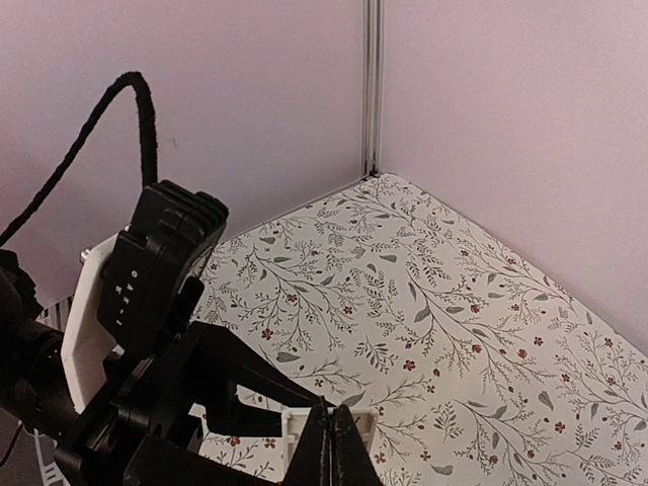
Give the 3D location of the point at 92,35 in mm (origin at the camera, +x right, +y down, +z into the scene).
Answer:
(-337, -296, 360)

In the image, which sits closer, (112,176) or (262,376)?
(262,376)

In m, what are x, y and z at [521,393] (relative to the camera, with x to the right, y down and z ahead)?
(0.267, 0.208, 0.388)

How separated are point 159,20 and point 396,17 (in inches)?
17.49

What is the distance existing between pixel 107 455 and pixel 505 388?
0.46m

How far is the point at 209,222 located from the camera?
98 millimetres

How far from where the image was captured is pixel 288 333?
0.49 m

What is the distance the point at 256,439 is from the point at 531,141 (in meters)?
0.60

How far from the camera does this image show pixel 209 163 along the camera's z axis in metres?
0.60

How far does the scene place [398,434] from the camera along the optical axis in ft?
1.21

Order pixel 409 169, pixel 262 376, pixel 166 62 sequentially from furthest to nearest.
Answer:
pixel 409 169 → pixel 166 62 → pixel 262 376

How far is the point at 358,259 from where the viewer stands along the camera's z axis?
0.60 metres

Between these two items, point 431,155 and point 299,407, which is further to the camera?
point 431,155

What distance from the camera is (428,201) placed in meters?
0.72

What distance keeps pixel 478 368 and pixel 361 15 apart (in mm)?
680

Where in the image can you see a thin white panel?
(356, 420)

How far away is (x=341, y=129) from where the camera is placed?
29.42 inches

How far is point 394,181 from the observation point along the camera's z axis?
2.561 ft
